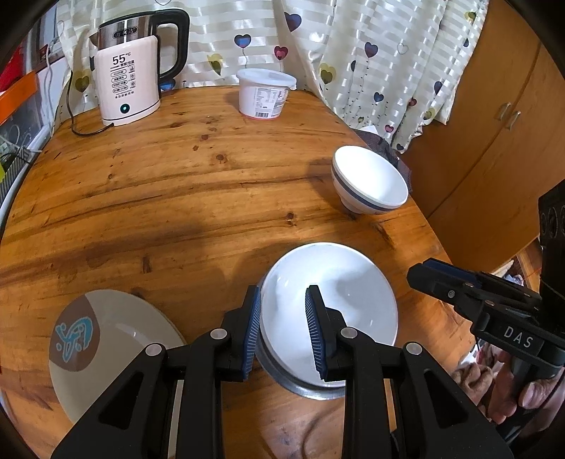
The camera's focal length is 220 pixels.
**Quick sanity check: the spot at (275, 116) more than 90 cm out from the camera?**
no

